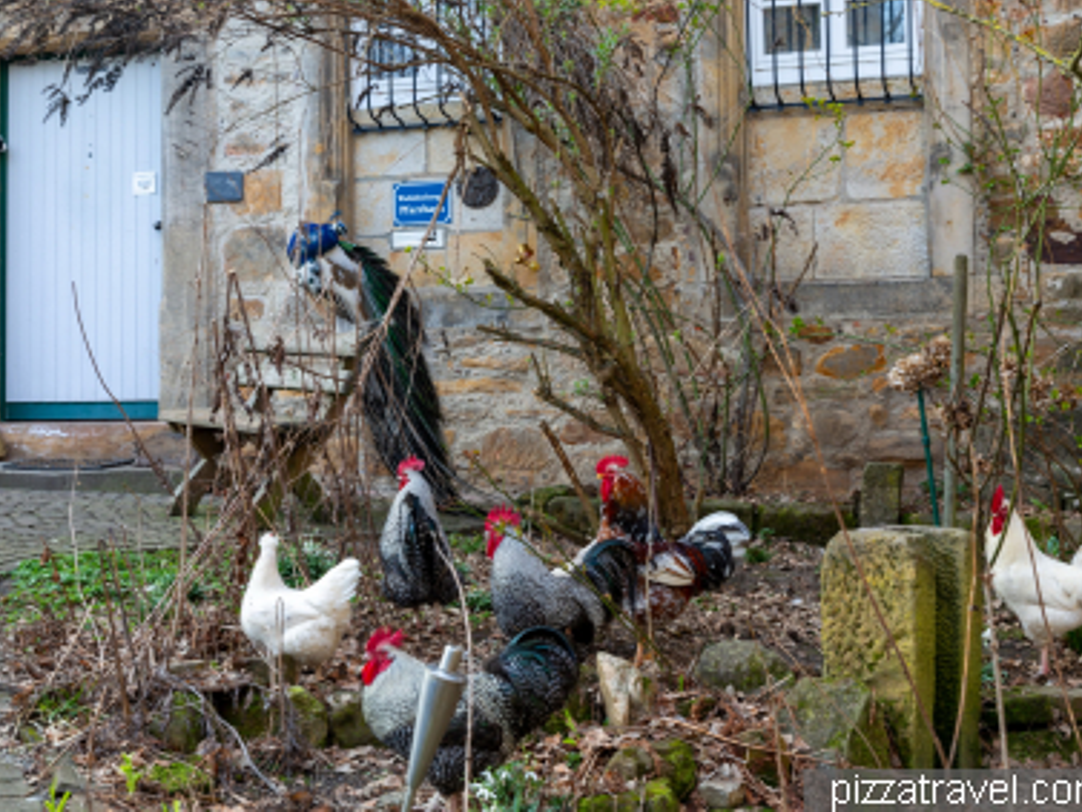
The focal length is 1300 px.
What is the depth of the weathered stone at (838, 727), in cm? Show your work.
Edges: (786, 694), (892, 764)
True span ≈ 25.7 cm
Span in pixels = √((892 − 786)² + (764 − 694)²) = 127 px
Depth = focal length × true span / span in pixels = 1300 × 25.7 / 127 = 263.1 cm
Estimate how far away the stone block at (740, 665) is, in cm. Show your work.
Edges: (695, 661), (787, 671)
True span ≈ 22.7 cm
Span in pixels = √((787 − 695)² + (671 − 661)²) = 93 px
Depth = focal length × true span / span in pixels = 1300 × 22.7 / 93 = 317.3 cm
